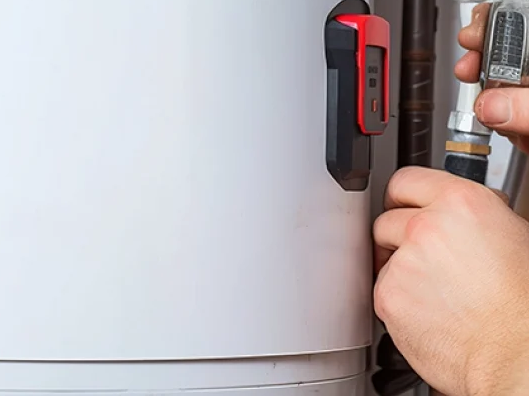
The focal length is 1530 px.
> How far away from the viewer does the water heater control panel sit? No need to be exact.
29 inches
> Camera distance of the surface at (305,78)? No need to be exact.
29 inches
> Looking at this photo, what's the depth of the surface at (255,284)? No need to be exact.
28 inches
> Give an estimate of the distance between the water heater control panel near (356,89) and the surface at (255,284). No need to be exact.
4 inches
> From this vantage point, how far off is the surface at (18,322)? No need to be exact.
27 inches
